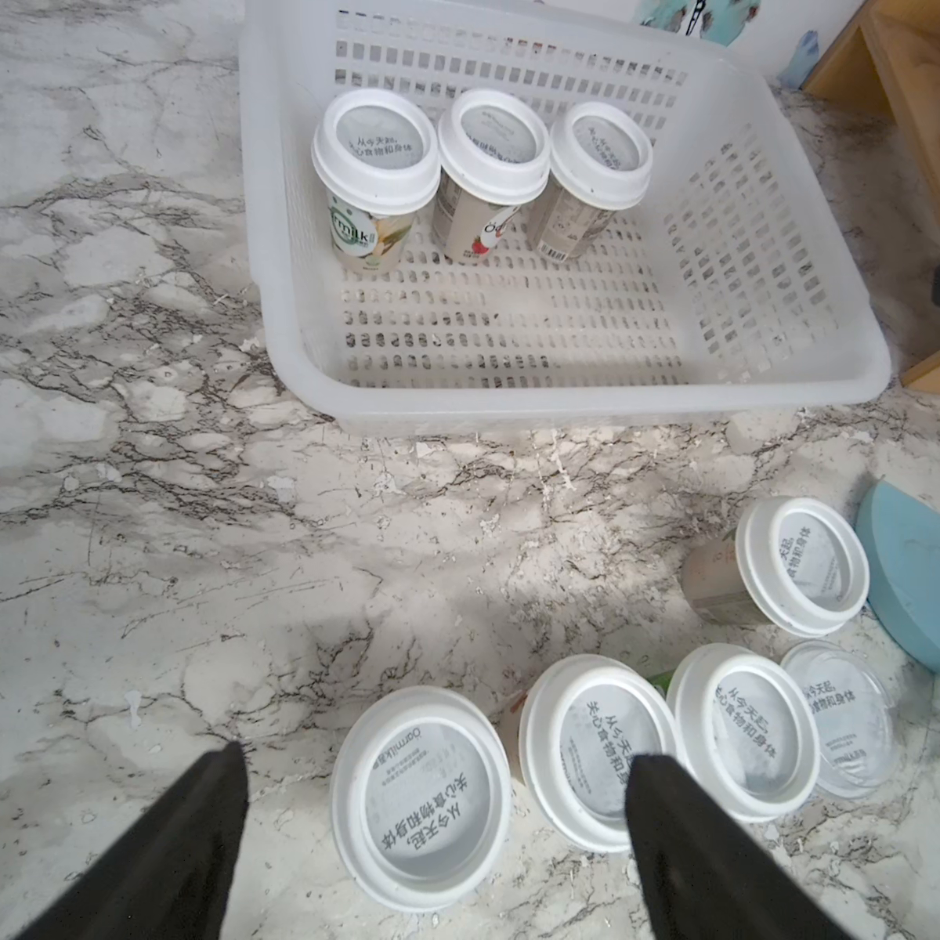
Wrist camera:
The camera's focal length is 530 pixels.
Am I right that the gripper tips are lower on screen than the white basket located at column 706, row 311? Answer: Yes.
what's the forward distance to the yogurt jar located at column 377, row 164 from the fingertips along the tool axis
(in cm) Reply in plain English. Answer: Close to 26.7 centimetres.
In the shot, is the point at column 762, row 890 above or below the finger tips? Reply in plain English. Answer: The point at column 762, row 890 appears below the finger tips in the shot.
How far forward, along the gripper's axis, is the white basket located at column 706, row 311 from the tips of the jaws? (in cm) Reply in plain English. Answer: 32.6 centimetres more.
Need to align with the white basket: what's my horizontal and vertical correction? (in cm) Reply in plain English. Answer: You'd go 19.6 centimetres right and 1.8 centimetres up.
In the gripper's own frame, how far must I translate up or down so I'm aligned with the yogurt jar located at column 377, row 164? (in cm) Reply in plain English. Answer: Move the gripper 10.2 centimetres up.
